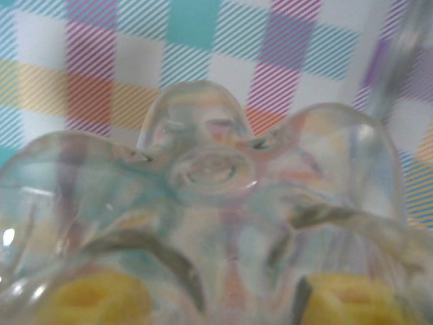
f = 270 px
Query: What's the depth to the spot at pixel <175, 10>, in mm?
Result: I'd estimate 474mm.
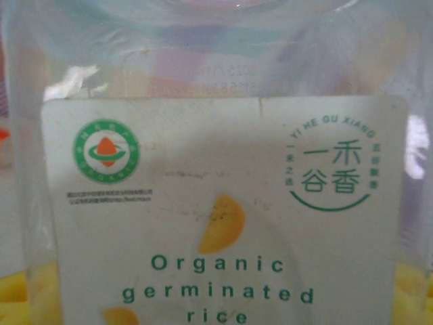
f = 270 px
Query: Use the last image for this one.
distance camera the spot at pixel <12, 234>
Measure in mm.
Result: It's 418mm away.
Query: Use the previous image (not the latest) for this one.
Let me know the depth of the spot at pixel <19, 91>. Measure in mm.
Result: Roughly 509mm from the viewpoint.
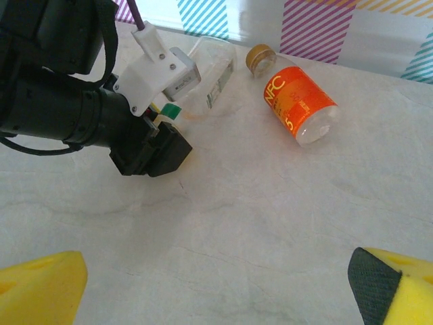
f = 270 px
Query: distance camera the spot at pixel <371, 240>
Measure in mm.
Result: About 273mm from the camera.
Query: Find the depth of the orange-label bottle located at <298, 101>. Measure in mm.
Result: It's 295mm away.
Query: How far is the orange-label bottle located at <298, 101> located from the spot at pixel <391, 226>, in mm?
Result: I'd say 164mm.
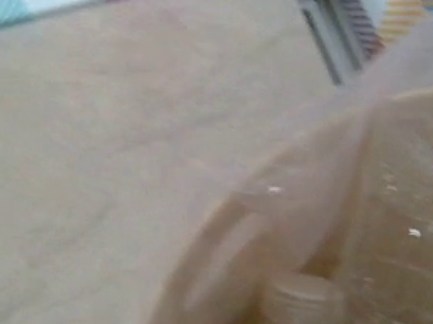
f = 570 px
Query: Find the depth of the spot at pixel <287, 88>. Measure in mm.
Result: Its depth is about 578mm.
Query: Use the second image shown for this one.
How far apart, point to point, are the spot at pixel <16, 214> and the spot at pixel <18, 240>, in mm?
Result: About 47mm apart.
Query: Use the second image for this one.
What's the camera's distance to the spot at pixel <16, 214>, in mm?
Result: Roughly 437mm.
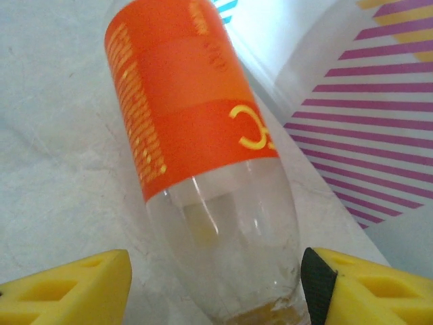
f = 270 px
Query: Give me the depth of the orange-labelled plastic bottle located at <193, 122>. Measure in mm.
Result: The depth is 90mm.
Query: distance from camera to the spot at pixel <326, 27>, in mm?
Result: Its depth is about 146mm.
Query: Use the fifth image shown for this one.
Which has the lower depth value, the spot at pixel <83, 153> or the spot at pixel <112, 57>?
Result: The nearer one is the spot at pixel <112, 57>.
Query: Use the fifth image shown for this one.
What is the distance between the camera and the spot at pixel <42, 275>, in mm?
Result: Roughly 71mm from the viewpoint.
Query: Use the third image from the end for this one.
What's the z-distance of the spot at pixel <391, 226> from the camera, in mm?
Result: The depth is 276mm.
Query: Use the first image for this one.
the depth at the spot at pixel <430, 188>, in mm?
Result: The spot at pixel <430, 188> sits about 404mm away.
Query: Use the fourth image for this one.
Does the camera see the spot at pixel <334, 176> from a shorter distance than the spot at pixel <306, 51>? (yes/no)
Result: yes
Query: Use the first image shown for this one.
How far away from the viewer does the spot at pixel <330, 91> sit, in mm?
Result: Approximately 529mm.
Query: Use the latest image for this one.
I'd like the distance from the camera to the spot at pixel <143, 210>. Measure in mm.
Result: It's roughly 130mm from the lens.
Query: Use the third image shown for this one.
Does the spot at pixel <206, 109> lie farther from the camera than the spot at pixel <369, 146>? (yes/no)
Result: yes
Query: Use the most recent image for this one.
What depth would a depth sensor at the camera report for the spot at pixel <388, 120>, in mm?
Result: Approximately 136mm.
